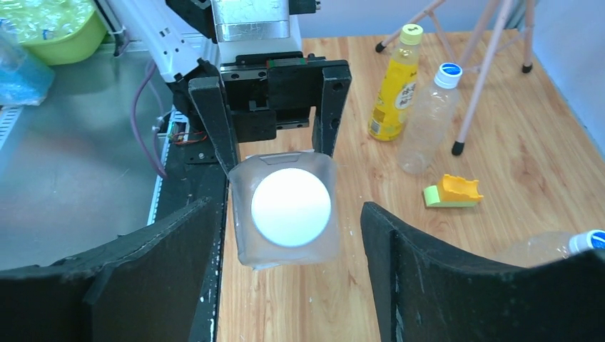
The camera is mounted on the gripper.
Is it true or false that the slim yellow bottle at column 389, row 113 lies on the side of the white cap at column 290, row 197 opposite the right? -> False.
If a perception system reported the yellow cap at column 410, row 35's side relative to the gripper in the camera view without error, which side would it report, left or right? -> Right.
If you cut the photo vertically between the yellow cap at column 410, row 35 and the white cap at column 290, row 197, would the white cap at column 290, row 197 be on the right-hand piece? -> No.
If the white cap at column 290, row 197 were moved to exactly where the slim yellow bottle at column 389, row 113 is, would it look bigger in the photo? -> No.
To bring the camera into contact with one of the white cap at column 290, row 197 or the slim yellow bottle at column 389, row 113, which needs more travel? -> The slim yellow bottle.
